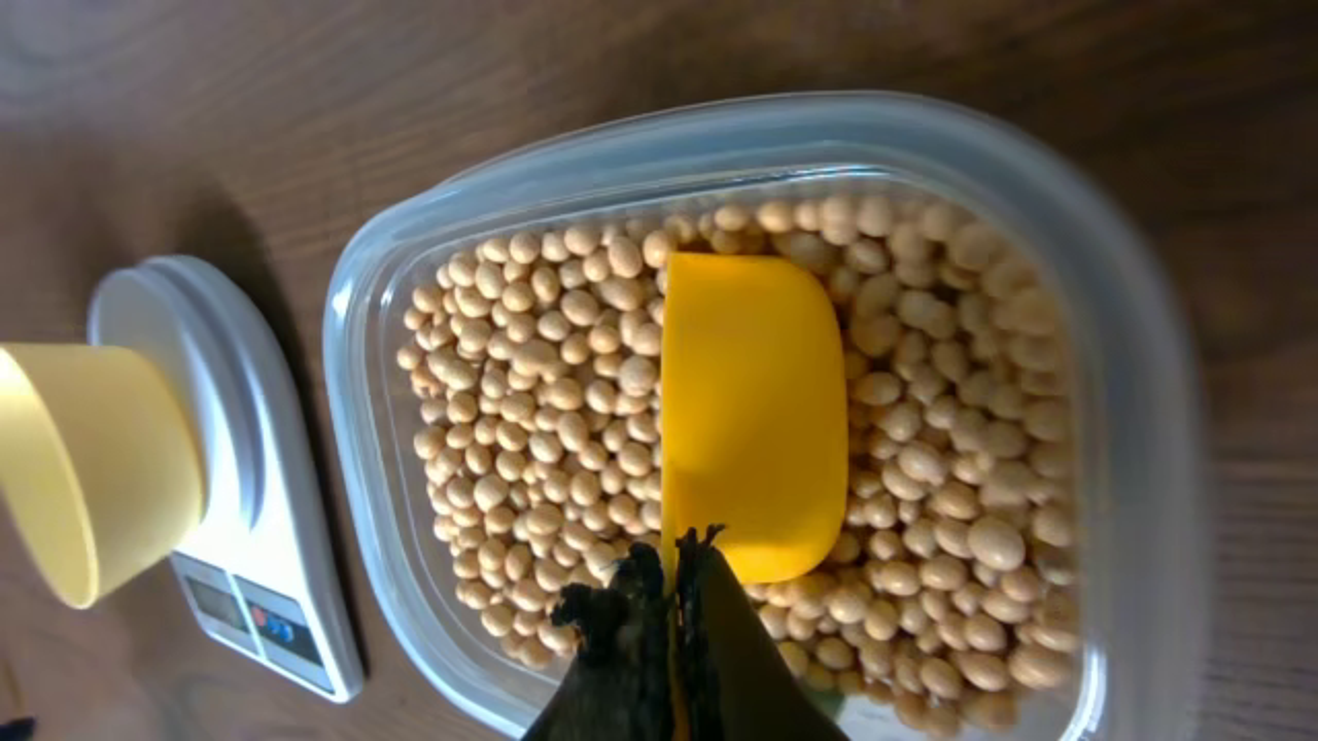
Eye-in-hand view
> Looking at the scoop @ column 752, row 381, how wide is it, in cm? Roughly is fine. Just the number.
3
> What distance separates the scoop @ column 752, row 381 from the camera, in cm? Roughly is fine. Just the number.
11
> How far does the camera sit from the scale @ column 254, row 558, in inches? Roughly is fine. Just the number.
13
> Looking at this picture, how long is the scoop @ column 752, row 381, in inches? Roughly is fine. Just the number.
2
